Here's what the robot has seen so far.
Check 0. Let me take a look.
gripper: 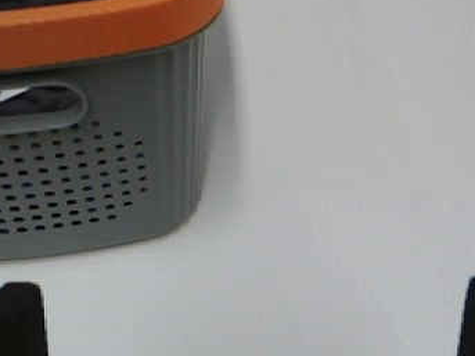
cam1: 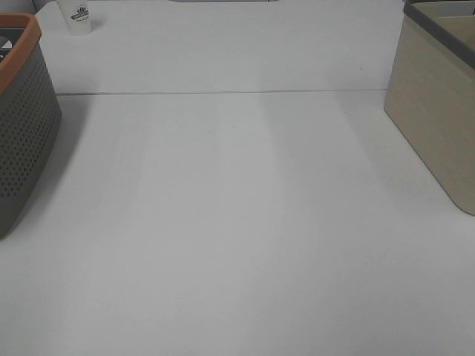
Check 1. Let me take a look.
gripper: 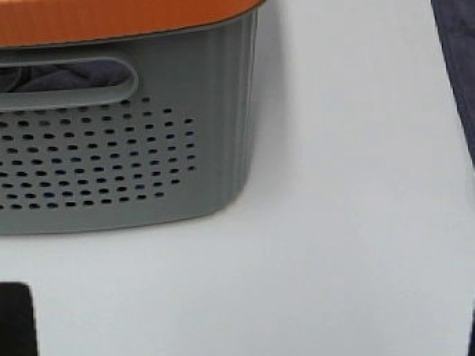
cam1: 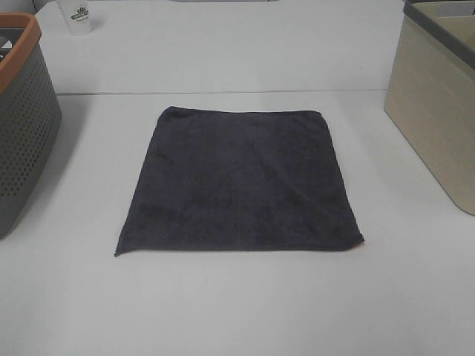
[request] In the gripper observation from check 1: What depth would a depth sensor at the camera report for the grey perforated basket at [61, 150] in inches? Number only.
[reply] 14.3
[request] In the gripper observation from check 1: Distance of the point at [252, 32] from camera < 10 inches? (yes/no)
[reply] No
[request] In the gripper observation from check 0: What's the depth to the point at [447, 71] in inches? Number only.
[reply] 22.3
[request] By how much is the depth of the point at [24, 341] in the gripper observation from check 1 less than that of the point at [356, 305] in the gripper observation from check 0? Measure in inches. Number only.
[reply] 12.2
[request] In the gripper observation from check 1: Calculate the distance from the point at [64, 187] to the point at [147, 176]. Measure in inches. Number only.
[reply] 1.8
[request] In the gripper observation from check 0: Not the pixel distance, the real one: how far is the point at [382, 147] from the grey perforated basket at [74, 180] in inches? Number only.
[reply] 9.4
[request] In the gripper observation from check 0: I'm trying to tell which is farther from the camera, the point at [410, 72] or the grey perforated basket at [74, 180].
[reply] point at [410, 72]
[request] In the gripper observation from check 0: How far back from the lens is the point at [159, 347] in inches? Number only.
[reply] 15.9
